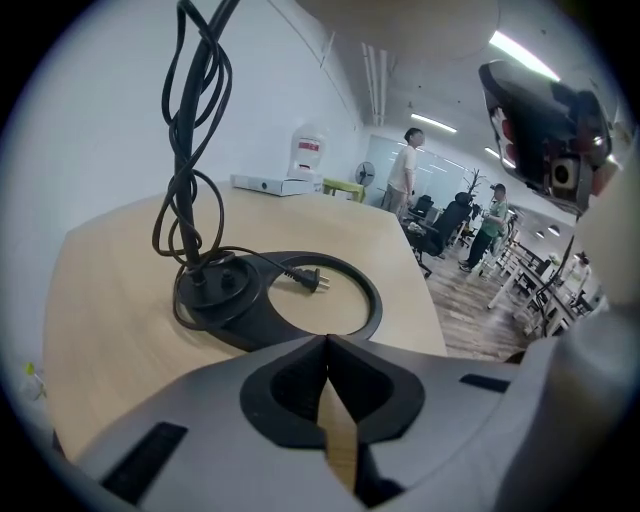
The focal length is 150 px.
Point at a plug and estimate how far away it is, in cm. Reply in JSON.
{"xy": [307, 278], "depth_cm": 16.0}
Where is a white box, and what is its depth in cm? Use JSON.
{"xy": [276, 187], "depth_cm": 53.9}
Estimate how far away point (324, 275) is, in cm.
19.6
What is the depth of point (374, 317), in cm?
14.4
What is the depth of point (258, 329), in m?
0.104
